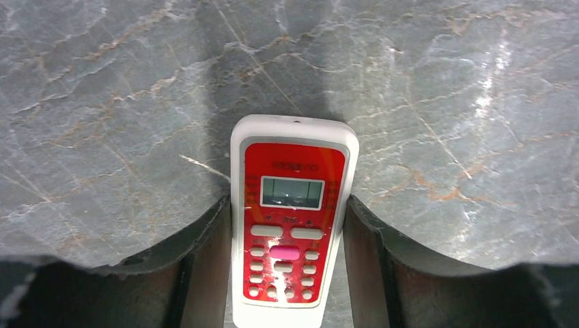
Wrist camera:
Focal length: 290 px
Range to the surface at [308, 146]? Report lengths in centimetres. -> The camera is separated from the surface at [308, 146] by 12.0 cm.
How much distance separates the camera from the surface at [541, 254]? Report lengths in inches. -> The depth of the surface at [541, 254] is 7.0 in.
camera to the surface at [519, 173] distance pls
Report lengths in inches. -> Along the camera's viewing axis, the surface at [519, 173] is 5.9 in out.
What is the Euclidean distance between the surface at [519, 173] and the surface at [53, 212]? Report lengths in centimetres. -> A straight line from the surface at [519, 173] to the surface at [53, 212] would be 24.2 cm long.
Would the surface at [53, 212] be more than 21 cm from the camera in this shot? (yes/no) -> No
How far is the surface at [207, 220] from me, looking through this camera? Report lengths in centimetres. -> The range from the camera to the surface at [207, 220] is 10.9 cm.
